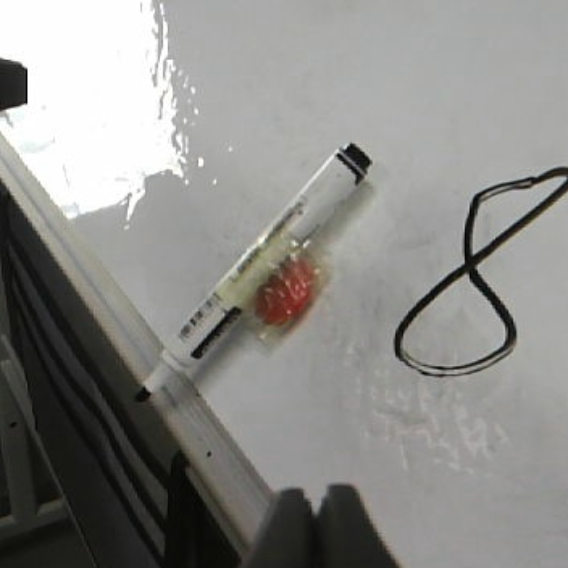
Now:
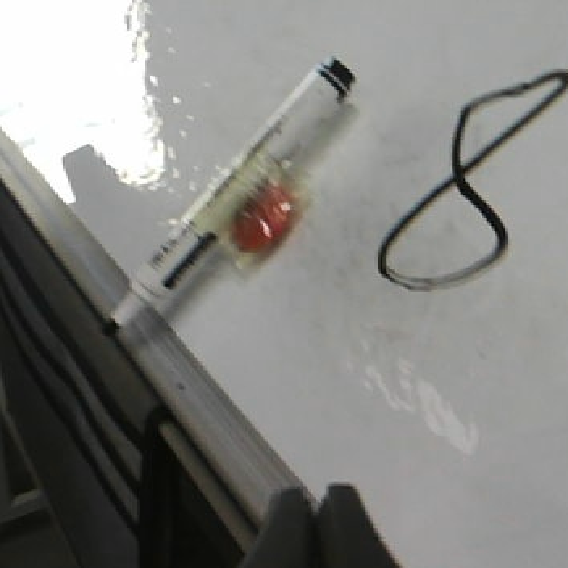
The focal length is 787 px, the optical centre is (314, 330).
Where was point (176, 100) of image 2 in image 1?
[201, 162]
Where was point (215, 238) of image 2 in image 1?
[240, 311]
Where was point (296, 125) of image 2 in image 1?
[315, 206]
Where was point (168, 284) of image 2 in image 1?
[196, 355]
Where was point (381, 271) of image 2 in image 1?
[397, 354]
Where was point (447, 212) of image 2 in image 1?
[459, 300]
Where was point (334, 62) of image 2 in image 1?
[351, 145]
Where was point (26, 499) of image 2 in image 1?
[51, 508]
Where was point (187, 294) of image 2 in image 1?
[214, 361]
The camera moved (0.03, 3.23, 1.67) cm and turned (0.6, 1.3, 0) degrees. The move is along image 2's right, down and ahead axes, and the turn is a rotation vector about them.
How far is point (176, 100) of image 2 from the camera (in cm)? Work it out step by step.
In image 1: (201, 162)
Lens distortion: small
Corrected for the turn = (201, 162) rotated by (-0.6, -1.3, 0) degrees = (183, 170)
Parallax in y = 170 - 100 = 70 px
Pixels from centre = 170 - 330 = -160 px
Depth = (focal length * move down - pixels from centre * move ahead) / parallax = (787 * 3.23 - (-160) * 1.67) / 70 = (2542.01 - (-267.2)) / 70 = 2809.21 / 70 = 40.1 cm
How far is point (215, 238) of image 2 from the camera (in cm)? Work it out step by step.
In image 1: (240, 311)
Lens distortion: small
Corrected for the turn = (240, 311) rotated by (-0.6, -1.3, 0) degrees = (222, 319)
Parallax in y = 319 - 238 = 81 px
Pixels from centre = 319 - 330 = -11 px
Depth = (focal length * move down - pixels from centre * move ahead) / parallax = (787 * 3.23 - (-11) * 1.67) / 81 = (2542.01 - (-18.37)) / 81 = 2560.38 / 81 = 31.6 cm
